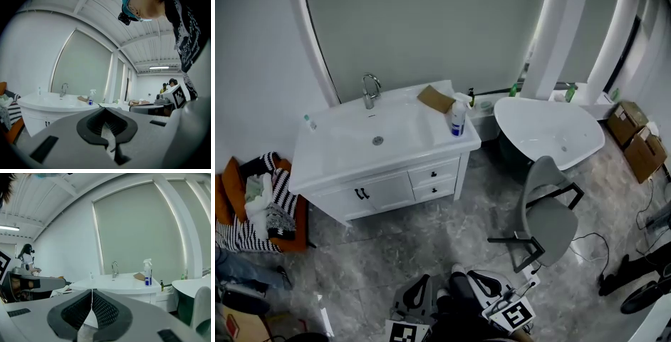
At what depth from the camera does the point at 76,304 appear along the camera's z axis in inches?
2.49

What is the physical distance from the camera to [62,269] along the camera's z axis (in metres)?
1.583

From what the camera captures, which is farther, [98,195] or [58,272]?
[58,272]

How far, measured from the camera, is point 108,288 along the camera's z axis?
624 millimetres

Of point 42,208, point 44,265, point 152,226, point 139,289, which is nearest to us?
point 139,289

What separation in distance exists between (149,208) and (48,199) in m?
2.398

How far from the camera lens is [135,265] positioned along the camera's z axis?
1.136 meters

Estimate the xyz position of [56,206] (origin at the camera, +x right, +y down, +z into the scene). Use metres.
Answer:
(-1.398, -1.558, 1.421)

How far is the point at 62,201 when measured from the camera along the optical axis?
1.350 meters

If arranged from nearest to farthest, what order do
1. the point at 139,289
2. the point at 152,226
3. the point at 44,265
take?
the point at 139,289 → the point at 152,226 → the point at 44,265

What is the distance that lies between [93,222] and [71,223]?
655mm

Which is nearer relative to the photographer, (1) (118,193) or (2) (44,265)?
(1) (118,193)

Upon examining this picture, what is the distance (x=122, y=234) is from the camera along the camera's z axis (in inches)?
47.07

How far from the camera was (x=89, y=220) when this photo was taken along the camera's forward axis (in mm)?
1271

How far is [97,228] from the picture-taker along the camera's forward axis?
136.7 centimetres

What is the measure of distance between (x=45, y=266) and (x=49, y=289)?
9.293ft

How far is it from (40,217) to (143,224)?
10.149 feet

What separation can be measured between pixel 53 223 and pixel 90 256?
189.4 centimetres

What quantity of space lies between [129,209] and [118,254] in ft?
2.886

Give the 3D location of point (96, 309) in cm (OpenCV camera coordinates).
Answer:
(-1.2, 8.0, 9.0)

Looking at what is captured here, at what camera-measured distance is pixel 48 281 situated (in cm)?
11.3

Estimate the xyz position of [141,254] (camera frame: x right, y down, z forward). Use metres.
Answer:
(0.596, -0.045, 1.097)
